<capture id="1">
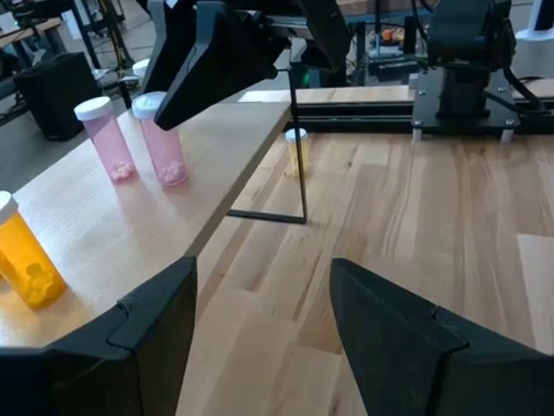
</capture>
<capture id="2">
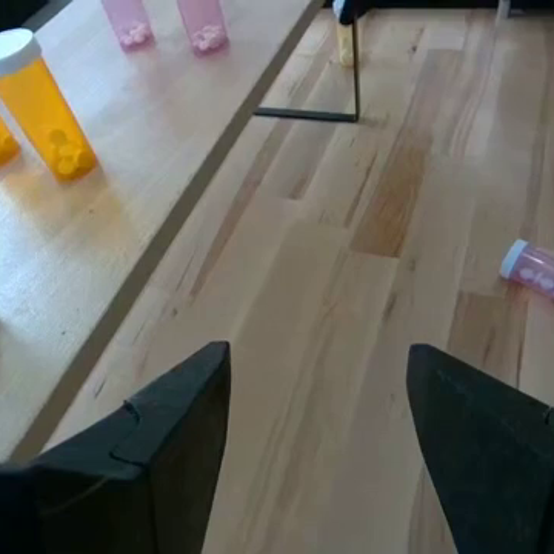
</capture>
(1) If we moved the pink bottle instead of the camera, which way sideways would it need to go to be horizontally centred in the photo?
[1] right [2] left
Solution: 2
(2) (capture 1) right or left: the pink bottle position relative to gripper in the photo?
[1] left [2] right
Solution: 1
